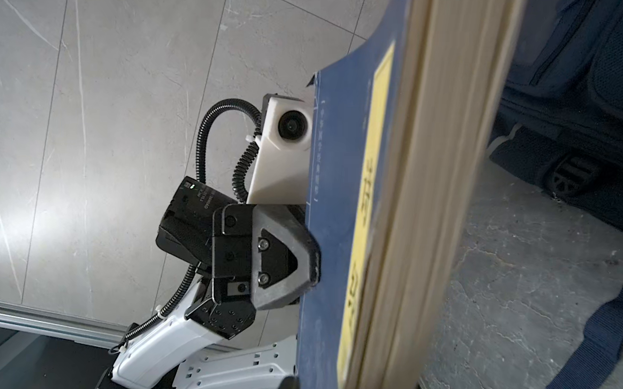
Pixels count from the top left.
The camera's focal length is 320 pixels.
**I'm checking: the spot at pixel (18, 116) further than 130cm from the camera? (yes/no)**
No

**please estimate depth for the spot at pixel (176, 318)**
~36.4cm

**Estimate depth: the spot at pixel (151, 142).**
~67.2cm

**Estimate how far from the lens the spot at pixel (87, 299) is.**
~72.8cm

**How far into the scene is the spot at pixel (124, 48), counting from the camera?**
~63.5cm

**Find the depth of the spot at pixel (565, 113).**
~24.5cm

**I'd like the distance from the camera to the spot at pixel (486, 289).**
~33.7cm

